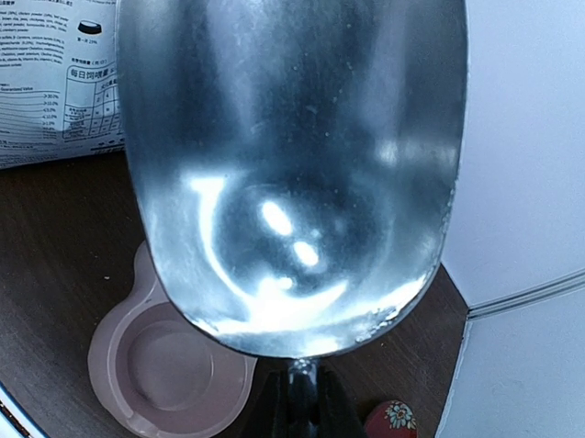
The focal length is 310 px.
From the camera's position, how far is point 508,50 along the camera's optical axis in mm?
419

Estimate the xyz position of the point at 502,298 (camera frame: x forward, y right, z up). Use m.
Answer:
(0.677, 0.556, -0.213)

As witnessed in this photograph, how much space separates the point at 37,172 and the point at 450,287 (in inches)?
32.04

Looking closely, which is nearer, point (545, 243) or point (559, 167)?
point (559, 167)

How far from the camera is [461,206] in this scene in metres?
0.630

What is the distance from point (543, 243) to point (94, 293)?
0.825 metres

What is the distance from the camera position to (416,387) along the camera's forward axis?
18.80 inches

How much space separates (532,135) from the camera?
47.1 centimetres

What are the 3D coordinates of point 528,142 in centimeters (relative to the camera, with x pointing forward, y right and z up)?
(48.2, 46.8, 15.1)

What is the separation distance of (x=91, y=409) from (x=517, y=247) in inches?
32.18

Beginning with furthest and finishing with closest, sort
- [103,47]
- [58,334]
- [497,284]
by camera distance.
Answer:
[497,284] > [58,334] > [103,47]

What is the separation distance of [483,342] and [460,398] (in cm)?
16.7

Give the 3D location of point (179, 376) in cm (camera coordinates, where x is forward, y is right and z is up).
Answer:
(27.3, -11.4, -15.8)

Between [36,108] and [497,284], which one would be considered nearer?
[36,108]

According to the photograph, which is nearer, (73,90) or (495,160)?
(73,90)

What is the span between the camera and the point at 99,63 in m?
0.176

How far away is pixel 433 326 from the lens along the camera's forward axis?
576 millimetres

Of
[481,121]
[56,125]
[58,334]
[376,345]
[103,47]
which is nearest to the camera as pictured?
[103,47]

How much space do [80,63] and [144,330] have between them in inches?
9.42

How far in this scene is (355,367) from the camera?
0.415 meters

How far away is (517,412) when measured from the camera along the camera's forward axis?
41.9 cm

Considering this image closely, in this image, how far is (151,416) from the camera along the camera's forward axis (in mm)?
217

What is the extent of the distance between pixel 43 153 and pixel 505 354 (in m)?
0.890
